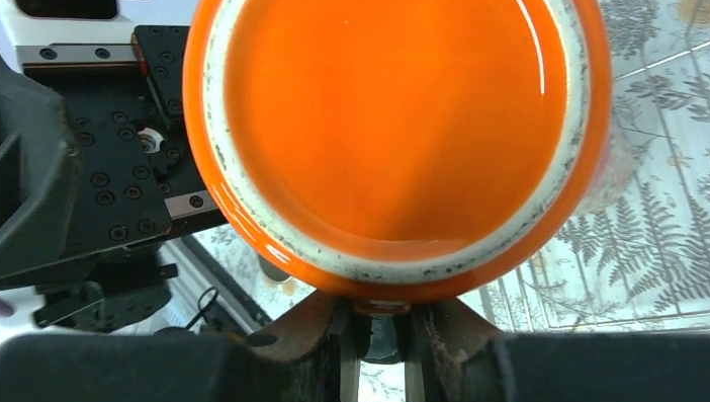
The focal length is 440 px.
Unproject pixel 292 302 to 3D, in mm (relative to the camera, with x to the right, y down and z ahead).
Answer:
(-85, 141, 614)

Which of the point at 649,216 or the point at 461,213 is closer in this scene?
the point at 461,213

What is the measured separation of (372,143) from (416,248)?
24 mm

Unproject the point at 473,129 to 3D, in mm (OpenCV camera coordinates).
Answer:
(24, -15, 88)

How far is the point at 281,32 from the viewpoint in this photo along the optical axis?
0.091 m

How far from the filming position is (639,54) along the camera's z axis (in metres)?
0.357

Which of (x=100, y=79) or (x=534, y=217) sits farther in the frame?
(x=100, y=79)

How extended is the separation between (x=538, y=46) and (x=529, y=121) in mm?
14

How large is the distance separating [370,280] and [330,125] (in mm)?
34

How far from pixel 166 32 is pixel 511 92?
0.190 meters

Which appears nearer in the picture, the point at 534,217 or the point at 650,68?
the point at 534,217

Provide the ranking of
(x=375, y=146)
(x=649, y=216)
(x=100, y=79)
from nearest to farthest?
(x=375, y=146)
(x=100, y=79)
(x=649, y=216)

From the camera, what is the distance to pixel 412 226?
0.091 metres

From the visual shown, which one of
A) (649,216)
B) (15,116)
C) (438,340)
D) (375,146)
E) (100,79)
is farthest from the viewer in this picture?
(649,216)

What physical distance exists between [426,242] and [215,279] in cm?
69.9

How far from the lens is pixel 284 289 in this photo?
626mm

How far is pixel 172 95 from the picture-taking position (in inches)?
7.99

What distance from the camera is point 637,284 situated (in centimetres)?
34.8

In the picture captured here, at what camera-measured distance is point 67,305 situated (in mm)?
285

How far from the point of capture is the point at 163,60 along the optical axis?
0.209 meters

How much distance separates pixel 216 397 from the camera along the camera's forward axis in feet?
0.103

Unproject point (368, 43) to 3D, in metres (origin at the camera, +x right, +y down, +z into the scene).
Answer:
(0.003, -0.032, 0.089)
